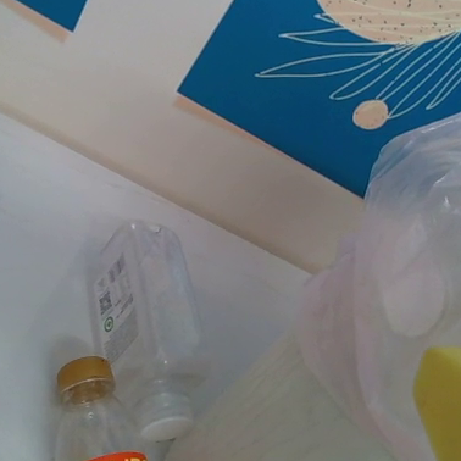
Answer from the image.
Operator: For someone being photographed and looking back at this camera, is the bin liner at (435, 255) on their right or left?
Options: right | left
Robot: left
Operator: In the camera image, which one lacks the other on its right side: the bin liner at (435, 255) or the orange-labelled gold-capped bottle at (96, 445)?
Options: the bin liner | the orange-labelled gold-capped bottle
Robot: the bin liner
Operator: The orange-labelled gold-capped bottle at (96, 445) sits toward which compass direction, east or west, if this photo was taken with the camera level and looking north?
Options: east | west
Robot: west
Operator: If you set aside whichever of the bin liner at (435, 255) and the orange-labelled gold-capped bottle at (96, 445) is farther from the camera, is the bin liner at (435, 255) what remains?
Options: no | yes
Robot: yes
